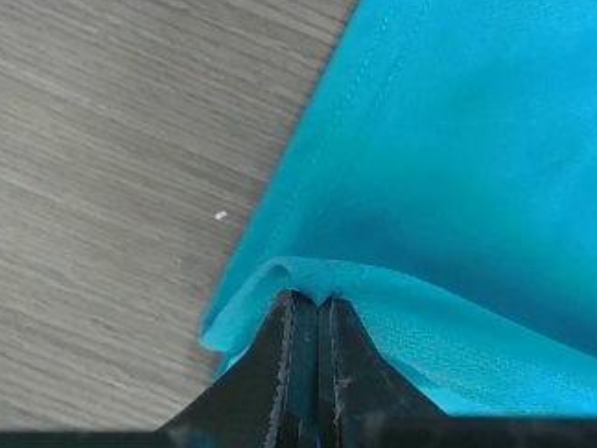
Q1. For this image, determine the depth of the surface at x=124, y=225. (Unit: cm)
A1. The surface at x=124, y=225 sits about 21.8 cm away.

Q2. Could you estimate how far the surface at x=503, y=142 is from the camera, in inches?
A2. The camera is 8.4 in from the surface at x=503, y=142.

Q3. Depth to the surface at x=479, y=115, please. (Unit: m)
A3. 0.212 m or so.

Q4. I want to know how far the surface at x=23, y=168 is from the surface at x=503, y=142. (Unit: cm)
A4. That's roughly 14.2 cm.

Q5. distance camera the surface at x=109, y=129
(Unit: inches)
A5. The camera is 8.4 in from the surface at x=109, y=129.

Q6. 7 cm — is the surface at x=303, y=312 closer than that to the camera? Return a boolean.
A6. False

